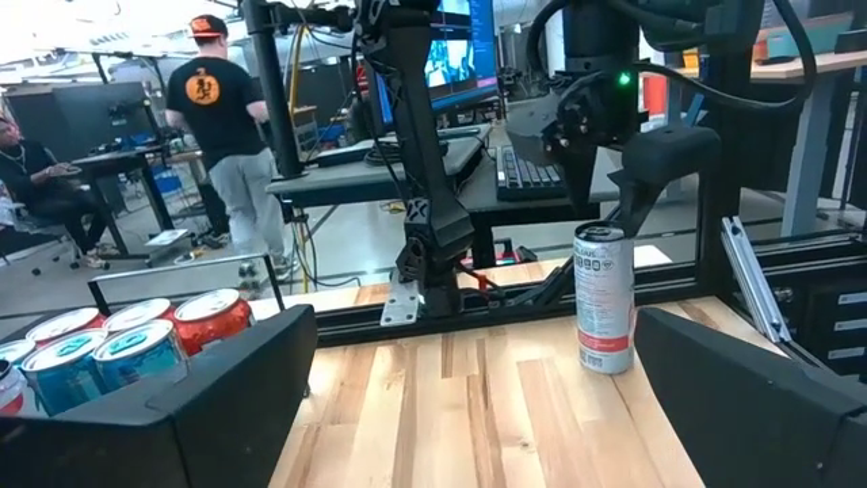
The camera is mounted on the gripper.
Prompt: To bring the red can located at column 83, row 319 to the tall white can located at column 603, row 246, is the motion to the right or to the left in the image?
Response: right

Prompt: Does the tall white can located at column 603, row 246 measure over 9 centimetres across?
Response: no

